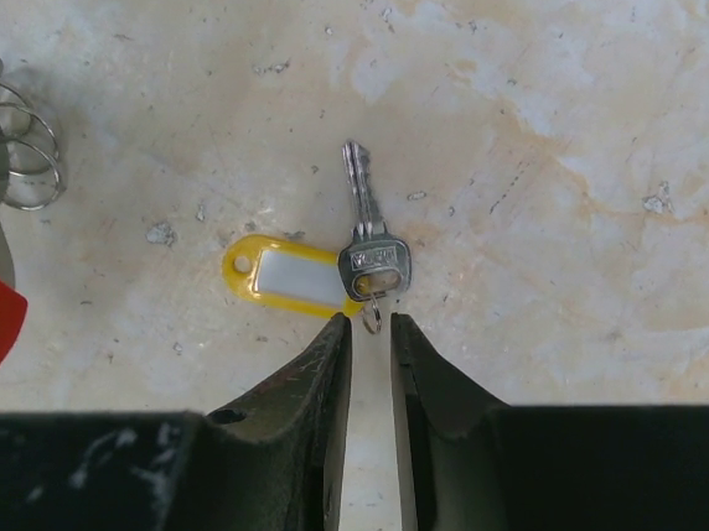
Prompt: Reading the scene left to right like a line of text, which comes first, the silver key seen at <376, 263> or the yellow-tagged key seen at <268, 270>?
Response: the yellow-tagged key

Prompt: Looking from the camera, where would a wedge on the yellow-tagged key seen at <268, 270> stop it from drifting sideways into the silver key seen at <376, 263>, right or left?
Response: right

